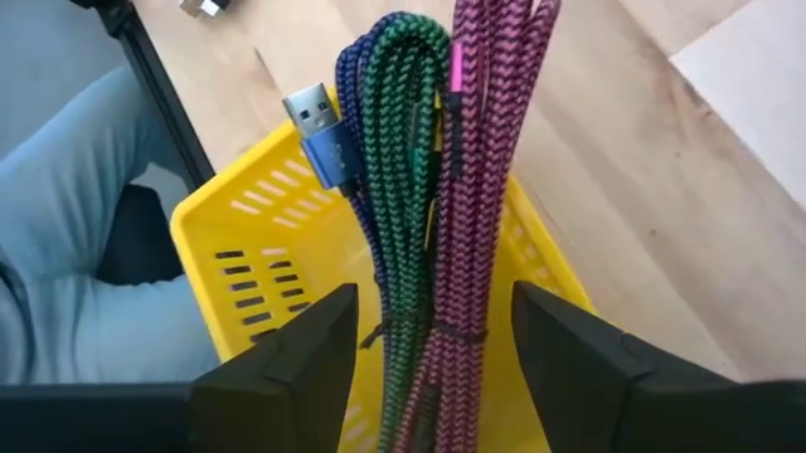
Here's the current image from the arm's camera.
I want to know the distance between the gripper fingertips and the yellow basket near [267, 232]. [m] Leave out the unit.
0.100
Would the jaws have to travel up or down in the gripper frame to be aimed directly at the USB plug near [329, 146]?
up
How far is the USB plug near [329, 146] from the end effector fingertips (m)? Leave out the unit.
0.054
